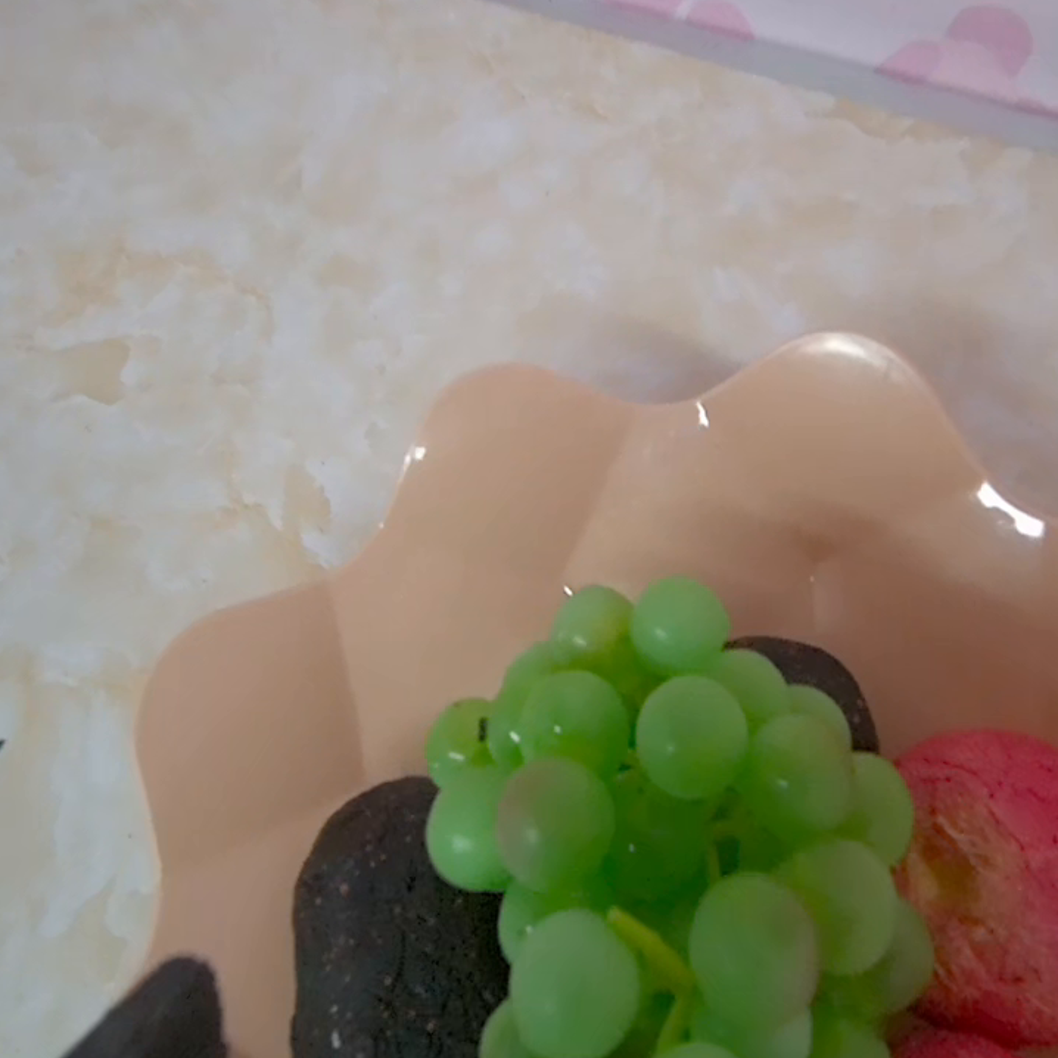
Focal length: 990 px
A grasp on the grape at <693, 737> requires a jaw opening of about 0.018m.
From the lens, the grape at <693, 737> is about 0.162m away.
